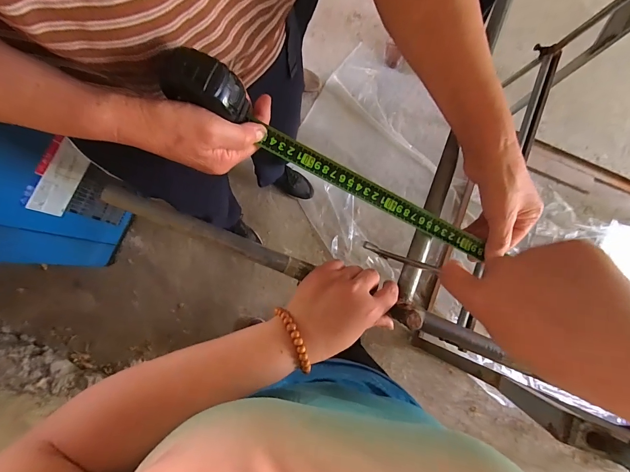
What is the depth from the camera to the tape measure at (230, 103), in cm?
31.7
